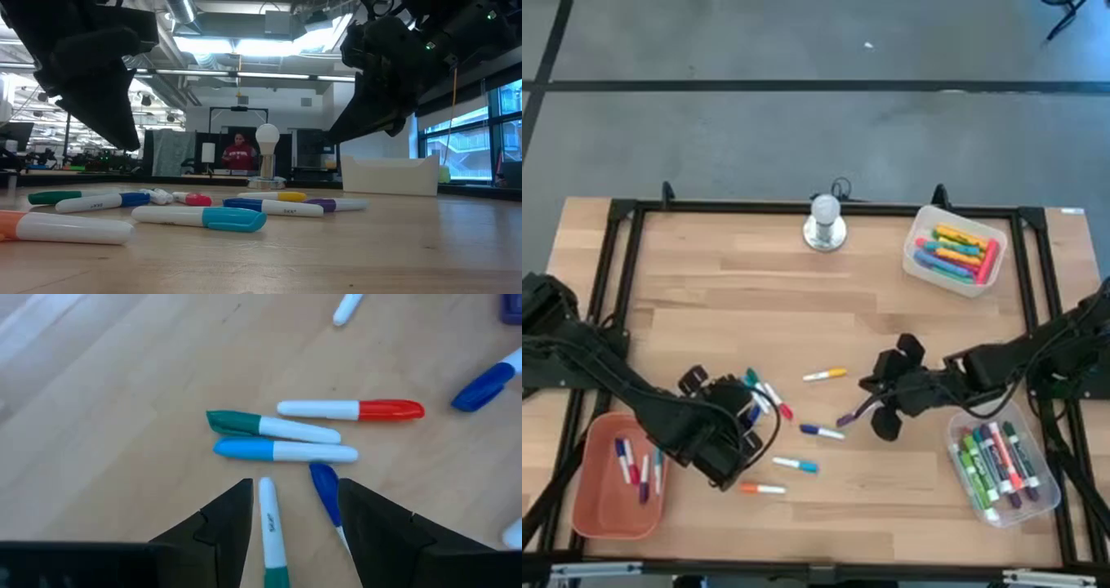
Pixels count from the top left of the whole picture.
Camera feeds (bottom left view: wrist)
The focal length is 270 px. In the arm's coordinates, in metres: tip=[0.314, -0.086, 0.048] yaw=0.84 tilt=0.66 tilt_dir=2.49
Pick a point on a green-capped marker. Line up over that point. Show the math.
Green-capped marker: pixel (269, 427)
Spot straight below the gripper: (285, 502)
Offset right in the image ≈ -0.010 m
Offset up in the image ≈ 0.045 m
Image right, in the arm's axes = (cos(yaw), sin(yaw)) = (cos(0.84), sin(0.84)) = (0.667, 0.745)
Image up, in the arm's axes = (-sin(yaw), cos(yaw)) = (-0.745, 0.667)
Move = offset right * image right + offset up * image up = -0.010 * (0.667, 0.745) + 0.045 * (-0.745, 0.667) = (-0.040, 0.023) m
New position = tip + move = (0.314, -0.086) + (-0.040, 0.023) = (0.274, -0.063) m
Distance to move = sqrt((-0.040)^2 + 0.023^2) = 0.046 m
Lined up already (within 0.02 m)? 0.046 >= 0.02, so no
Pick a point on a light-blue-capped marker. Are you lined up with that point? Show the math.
Light-blue-capped marker: pixel (280, 451)
Spot straight below the gripper: (285, 502)
Offset right in the image ≈ -0.003 m
Offset up in the image ≈ 0.030 m
Image right, in the arm's axes = (cos(yaw), sin(yaw)) = (cos(0.84), sin(0.84)) = (0.667, 0.745)
Image up, in the arm's axes = (-sin(yaw), cos(yaw)) = (-0.745, 0.667)
Move = offset right * image right + offset up * image up = -0.003 * (0.667, 0.745) + 0.030 * (-0.745, 0.667) = (-0.024, 0.018) m
New position = tip + move = (0.314, -0.086) + (-0.024, 0.018) = (0.290, -0.068) m
Distance to move = sqrt((-0.024)^2 + 0.018^2) = 0.030 m
Lined up (within 0.02 m)? 0.030 >= 0.02, so no
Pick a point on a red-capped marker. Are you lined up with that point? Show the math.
Red-capped marker: pixel (352, 410)
Spot straight below the gripper: (285, 502)
Offset right in the image ≈ 0.041 m
Offset up in the image ≈ 0.054 m
Image right, in the arm's axes = (cos(yaw), sin(yaw)) = (cos(0.84), sin(0.84)) = (0.667, 0.745)
Image up, in the arm's axes = (-sin(yaw), cos(yaw)) = (-0.745, 0.667)
Move = offset right * image right + offset up * image up = 0.041 * (0.667, 0.745) + 0.054 * (-0.745, 0.667) = (-0.013, 0.067) m
New position = tip + move = (0.314, -0.086) + (-0.013, 0.067) = (0.301, -0.019) m
Distance to move = sqrt((-0.013)^2 + 0.067^2) = 0.068 m
Lined up (within 0.02 m)? 0.068 >= 0.02, so no
